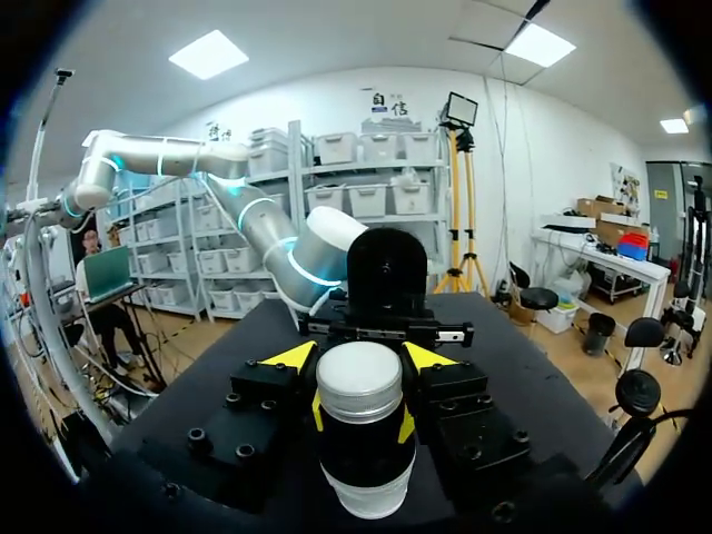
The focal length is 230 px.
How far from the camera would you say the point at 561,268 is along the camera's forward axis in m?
1.99

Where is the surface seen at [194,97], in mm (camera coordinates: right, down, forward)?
(-2001, -1976, 1717)

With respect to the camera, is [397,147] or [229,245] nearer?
[397,147]

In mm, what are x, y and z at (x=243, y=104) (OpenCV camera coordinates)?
(-1377, -1844, 2008)

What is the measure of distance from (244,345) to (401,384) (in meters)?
0.45

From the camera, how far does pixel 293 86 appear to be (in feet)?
6.36

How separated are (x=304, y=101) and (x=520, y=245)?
2.78 meters

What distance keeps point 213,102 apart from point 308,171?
198.7 centimetres

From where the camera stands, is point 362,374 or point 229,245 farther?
point 229,245

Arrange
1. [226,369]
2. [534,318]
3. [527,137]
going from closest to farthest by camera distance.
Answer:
[226,369] → [534,318] → [527,137]

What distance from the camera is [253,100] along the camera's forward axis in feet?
6.55

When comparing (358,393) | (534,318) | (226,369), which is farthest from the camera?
(534,318)

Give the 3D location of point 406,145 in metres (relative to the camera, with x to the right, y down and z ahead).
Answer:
(0.344, -0.894, 1.606)

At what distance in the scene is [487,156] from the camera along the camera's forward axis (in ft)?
6.42

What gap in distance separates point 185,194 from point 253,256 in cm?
100.9

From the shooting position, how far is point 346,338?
0.604ft

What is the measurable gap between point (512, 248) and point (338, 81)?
100.78 inches

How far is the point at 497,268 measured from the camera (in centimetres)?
221.7

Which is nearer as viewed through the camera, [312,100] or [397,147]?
[397,147]

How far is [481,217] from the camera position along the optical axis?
2.11 m

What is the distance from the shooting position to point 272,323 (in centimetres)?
54.2

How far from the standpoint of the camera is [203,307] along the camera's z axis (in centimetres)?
201.7

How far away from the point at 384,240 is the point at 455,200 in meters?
1.53
